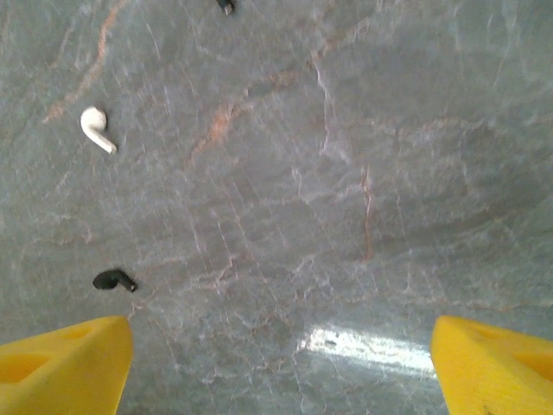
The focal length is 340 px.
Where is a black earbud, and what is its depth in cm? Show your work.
Location: (115, 280)
Edges: (95, 277), (134, 281)
Size in the image = sqrt((134 - 95)**2 + (281 - 277)**2) = 39 px
True size ~ 2.9 cm
Depth = focal length * true size / size in the image = 340 * 2.9 / 39 = 25.3 cm
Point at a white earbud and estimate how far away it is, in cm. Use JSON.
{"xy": [98, 129], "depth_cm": 22.7}
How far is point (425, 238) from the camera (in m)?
0.136
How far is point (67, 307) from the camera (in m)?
0.298
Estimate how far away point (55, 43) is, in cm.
24.8
